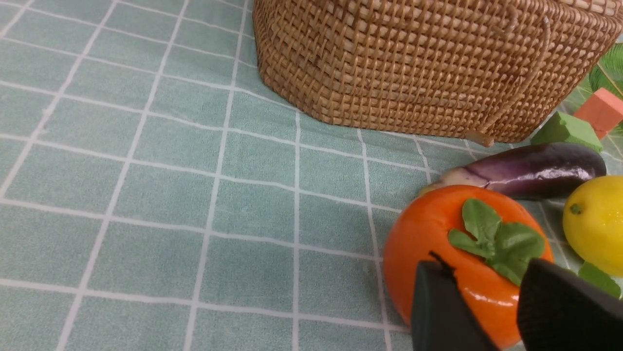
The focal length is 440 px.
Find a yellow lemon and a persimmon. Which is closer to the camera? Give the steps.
Yellow lemon: at (594, 206), depth ≈ 28.1 cm
Persimmon: at (429, 225), depth ≈ 20.1 cm
Depths: 20.1 < 28.1
Closer to the camera: persimmon
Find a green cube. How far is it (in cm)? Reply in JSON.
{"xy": [565, 128], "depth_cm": 36.1}
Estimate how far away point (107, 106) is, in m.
0.264
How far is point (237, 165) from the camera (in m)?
0.267
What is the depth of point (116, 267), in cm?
20.0
